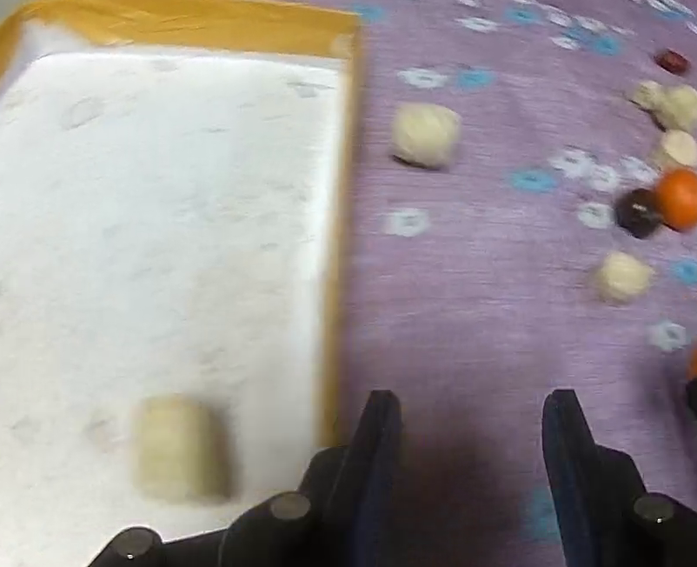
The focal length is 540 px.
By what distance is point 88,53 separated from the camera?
292mm

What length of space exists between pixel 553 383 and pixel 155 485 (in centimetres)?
15.5

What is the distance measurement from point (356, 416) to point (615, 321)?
0.411 ft

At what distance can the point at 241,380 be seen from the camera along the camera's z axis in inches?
7.77

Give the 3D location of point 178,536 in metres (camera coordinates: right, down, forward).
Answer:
(-0.062, 0.085, 0.163)

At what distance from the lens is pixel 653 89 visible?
0.987 feet

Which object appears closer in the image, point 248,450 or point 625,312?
point 248,450

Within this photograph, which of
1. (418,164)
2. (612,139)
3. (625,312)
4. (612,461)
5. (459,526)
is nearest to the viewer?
(612,461)

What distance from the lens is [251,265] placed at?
0.739ft

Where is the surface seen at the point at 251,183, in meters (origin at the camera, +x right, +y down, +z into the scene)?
(-0.047, -0.047, 0.250)

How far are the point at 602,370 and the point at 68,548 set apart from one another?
0.224 metres

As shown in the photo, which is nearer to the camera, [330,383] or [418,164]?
[330,383]

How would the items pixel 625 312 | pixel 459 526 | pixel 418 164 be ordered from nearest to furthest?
pixel 459 526, pixel 625 312, pixel 418 164

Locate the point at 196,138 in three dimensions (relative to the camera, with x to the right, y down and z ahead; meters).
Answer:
(-0.081, -0.073, 0.263)

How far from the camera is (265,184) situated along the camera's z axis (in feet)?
0.823

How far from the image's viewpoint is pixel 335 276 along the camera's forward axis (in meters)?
0.213

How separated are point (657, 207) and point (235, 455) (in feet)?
0.758

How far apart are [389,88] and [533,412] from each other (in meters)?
0.202

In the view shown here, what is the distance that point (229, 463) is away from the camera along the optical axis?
0.180 metres

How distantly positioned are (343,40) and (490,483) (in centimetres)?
24.2

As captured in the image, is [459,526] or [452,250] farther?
[452,250]

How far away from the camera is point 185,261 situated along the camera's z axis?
0.733 feet

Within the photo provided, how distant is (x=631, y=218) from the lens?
243 mm
